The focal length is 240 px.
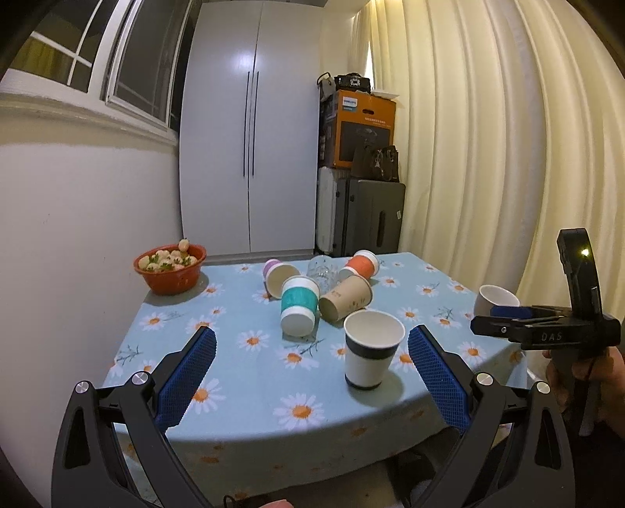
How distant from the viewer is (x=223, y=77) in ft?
4.096

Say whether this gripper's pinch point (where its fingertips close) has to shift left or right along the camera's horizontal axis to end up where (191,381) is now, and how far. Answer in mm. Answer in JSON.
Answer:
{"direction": "left", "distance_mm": 49}

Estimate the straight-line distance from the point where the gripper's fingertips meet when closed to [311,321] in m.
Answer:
0.248

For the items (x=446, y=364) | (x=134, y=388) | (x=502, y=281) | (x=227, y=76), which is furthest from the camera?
(x=227, y=76)

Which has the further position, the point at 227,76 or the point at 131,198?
the point at 227,76

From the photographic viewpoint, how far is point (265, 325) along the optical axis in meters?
0.415

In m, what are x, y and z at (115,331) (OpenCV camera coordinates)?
(-0.709, 0.251, 0.621)

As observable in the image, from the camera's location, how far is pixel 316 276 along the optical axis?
485 millimetres

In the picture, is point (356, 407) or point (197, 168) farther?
point (197, 168)

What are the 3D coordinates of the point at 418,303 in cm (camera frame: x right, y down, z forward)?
(23.3, 9.3, 50.0)

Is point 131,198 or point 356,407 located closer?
point 356,407

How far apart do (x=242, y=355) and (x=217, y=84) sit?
1758 mm

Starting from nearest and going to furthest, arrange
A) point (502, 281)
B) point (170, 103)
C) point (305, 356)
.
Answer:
1. point (305, 356)
2. point (502, 281)
3. point (170, 103)

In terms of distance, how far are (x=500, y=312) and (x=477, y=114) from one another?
1046mm

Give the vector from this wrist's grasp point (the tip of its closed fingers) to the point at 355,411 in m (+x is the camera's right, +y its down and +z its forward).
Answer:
(0.051, 0.149, 0.122)

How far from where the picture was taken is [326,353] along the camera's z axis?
1.170ft

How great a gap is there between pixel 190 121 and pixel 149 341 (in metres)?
1.589

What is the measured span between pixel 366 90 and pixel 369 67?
54.9 centimetres

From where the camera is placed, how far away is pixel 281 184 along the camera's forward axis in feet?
5.499

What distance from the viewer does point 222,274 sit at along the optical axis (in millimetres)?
593

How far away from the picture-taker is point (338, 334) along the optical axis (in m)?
0.400

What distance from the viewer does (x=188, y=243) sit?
557 millimetres

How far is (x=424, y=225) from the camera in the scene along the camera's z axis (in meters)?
1.326

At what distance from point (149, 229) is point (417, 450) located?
4.746ft

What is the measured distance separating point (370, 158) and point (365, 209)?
1.046ft

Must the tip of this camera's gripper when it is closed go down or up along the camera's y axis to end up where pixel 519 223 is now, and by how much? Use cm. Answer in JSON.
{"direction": "up", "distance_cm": 18.3}

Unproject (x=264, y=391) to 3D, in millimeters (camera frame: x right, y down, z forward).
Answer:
(-64, 169, 278)
